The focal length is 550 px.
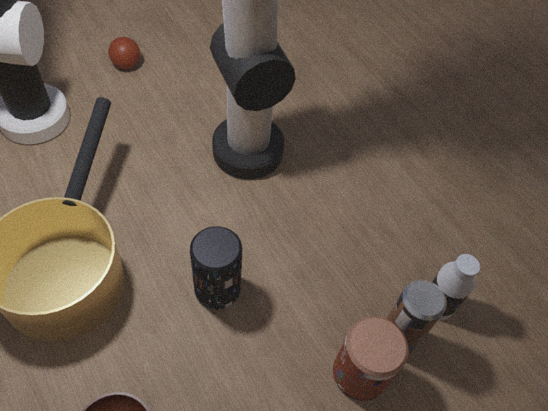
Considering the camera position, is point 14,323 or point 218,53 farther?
point 218,53

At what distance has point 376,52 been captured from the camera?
1105 millimetres

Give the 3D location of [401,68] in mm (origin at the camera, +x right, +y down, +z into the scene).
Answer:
(251, -269, 1084)

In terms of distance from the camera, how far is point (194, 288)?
2.493 feet

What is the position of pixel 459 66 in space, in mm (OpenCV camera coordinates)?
(369, -275, 1098)

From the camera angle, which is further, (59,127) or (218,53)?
(59,127)

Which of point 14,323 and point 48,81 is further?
point 48,81

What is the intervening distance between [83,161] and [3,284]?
0.666 feet

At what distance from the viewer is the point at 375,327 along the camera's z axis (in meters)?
0.66

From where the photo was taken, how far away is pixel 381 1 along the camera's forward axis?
1.20 metres

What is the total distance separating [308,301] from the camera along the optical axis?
79.2 centimetres

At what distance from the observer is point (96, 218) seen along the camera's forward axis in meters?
0.76

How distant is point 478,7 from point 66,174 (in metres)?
0.93

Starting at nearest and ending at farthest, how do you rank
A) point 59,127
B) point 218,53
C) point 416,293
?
point 416,293 < point 218,53 < point 59,127

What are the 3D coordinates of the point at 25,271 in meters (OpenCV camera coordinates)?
(-0.352, 0.094, 0.784)

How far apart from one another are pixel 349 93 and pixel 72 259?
57.0 centimetres

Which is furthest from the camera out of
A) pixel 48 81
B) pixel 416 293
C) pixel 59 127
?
pixel 48 81

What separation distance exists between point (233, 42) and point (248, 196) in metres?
0.26

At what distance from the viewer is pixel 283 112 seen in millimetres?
996

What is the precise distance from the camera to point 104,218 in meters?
0.73

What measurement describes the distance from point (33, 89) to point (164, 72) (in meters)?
0.25

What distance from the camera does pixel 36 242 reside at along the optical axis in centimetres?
80.3

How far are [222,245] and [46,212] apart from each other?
0.26m
